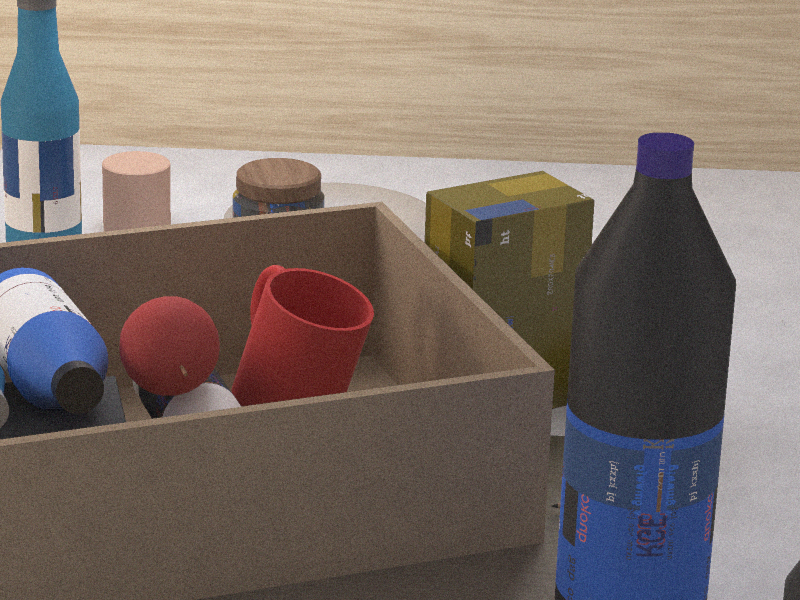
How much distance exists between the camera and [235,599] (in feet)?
4.711

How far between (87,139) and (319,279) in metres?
0.630

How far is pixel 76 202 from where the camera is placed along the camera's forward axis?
187.2 centimetres

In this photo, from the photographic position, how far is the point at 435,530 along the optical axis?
147.8cm

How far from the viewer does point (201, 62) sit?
2135 mm

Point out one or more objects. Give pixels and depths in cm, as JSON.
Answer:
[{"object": "mug", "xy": [298, 344], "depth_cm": 153.9}]

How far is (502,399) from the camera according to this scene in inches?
57.45

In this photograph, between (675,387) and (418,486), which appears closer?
(675,387)

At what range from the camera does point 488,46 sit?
2122 mm

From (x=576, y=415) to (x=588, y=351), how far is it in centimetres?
4.3

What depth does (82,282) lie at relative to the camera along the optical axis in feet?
5.418

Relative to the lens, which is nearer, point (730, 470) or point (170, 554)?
point (170, 554)

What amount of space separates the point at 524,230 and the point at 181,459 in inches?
13.33

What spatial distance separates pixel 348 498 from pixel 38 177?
1.689 ft

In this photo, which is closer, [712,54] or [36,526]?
[36,526]

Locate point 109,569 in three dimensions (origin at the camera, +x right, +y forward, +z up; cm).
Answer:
(-17.0, 140.5, -15.8)

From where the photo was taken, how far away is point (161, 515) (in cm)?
140.4

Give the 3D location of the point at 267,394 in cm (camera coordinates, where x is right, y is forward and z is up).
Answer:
(-8.6, 156.1, -6.2)
